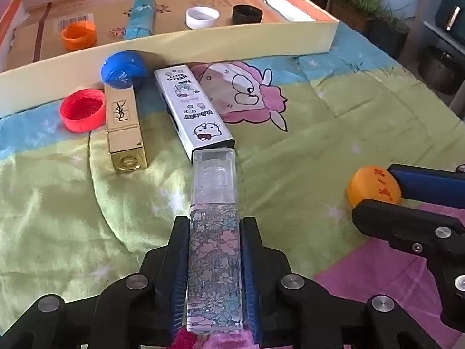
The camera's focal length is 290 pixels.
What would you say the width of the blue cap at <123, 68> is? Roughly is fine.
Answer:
About 29 millimetres
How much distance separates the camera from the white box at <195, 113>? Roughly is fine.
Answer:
About 167 millimetres
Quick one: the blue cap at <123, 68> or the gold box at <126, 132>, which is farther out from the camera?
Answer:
The blue cap
